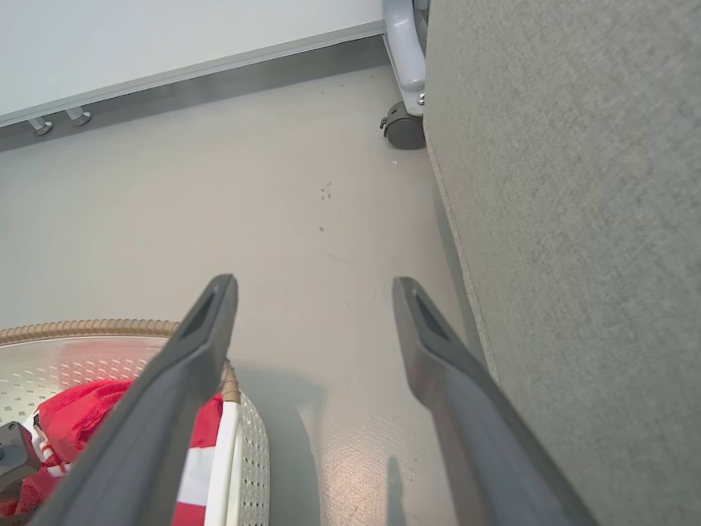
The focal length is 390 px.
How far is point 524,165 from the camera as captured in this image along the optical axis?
173 mm

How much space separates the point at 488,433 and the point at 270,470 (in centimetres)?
32.9

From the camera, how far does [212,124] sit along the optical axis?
61.4cm

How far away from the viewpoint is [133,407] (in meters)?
0.064

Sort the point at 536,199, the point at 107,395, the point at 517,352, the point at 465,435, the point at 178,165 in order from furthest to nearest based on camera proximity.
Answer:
the point at 178,165 → the point at 107,395 → the point at 517,352 → the point at 536,199 → the point at 465,435

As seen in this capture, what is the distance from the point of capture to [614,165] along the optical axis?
12.6 cm

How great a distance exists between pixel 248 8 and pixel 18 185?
50.5cm

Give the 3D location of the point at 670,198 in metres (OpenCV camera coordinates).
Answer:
(0.083, -0.017, 0.110)

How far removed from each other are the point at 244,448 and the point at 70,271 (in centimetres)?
42.5

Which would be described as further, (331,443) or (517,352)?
(331,443)

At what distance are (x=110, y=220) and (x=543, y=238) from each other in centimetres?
56.7

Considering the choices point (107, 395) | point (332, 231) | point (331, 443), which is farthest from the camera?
point (332, 231)

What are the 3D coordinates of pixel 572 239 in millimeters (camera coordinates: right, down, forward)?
(76, -8, 146)

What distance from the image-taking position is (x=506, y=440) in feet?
0.225

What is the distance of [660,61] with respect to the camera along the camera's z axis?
115 millimetres

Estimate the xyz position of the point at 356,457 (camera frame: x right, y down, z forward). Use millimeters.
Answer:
(5, 169, 345)

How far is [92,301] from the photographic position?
1.517 ft

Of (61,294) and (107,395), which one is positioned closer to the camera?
(107,395)

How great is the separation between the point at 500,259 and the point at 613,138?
9.1 centimetres

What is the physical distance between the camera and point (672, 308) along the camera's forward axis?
109 millimetres

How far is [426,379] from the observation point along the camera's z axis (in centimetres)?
8.7

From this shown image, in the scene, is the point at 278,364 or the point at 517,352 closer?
the point at 517,352

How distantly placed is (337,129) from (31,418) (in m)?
0.505
